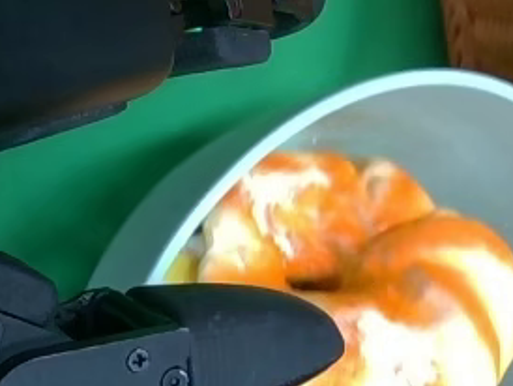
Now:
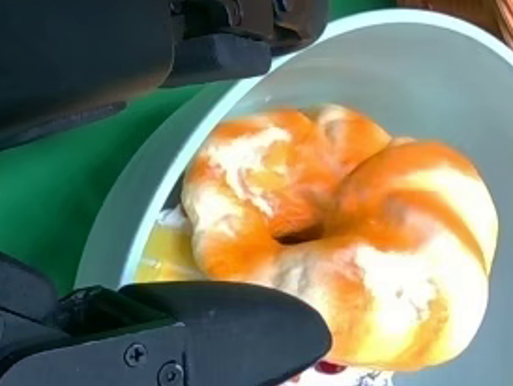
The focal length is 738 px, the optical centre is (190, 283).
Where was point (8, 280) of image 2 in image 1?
on the gripper
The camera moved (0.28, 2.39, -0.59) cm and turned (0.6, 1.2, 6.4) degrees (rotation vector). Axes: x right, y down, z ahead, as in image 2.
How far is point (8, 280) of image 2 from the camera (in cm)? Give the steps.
Match in image 1: it moves with the camera, so can't triangulate
Depth by eye ≈ 11.3 cm
